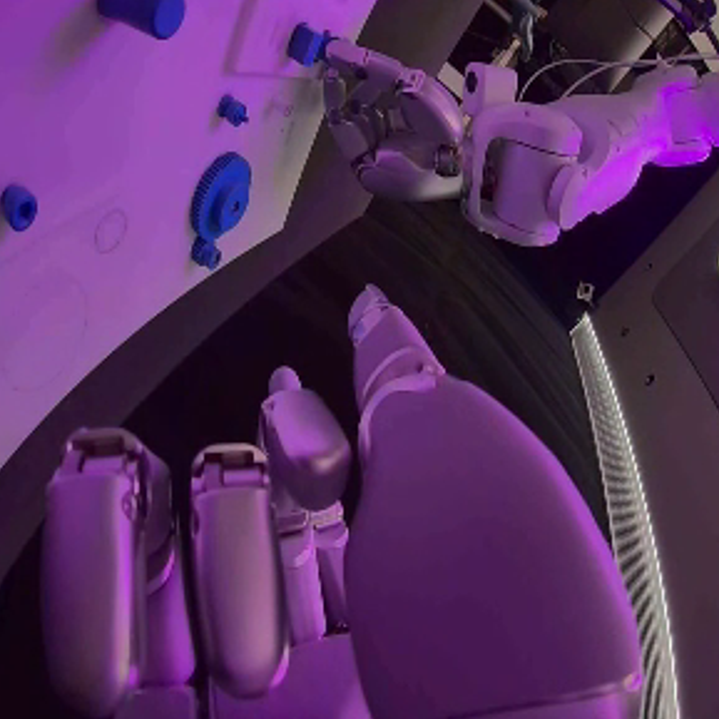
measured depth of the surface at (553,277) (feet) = 9.0
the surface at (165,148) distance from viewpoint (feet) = 0.6
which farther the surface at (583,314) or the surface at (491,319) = surface at (583,314)
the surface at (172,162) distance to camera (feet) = 0.6
